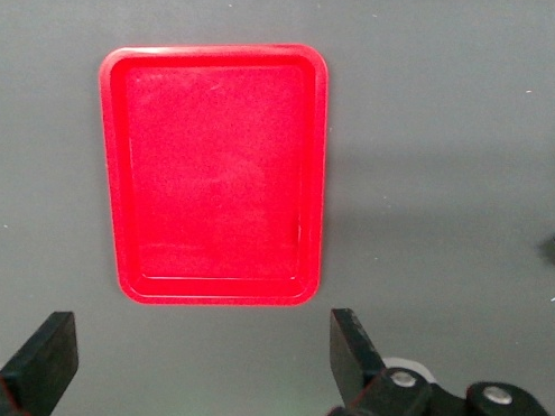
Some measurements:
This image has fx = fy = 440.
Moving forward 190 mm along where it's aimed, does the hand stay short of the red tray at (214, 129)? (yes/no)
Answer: yes
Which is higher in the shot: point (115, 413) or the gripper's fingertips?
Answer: The gripper's fingertips.
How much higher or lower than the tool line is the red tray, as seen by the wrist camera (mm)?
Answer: 84 mm up.
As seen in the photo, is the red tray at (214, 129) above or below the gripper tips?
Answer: Above.
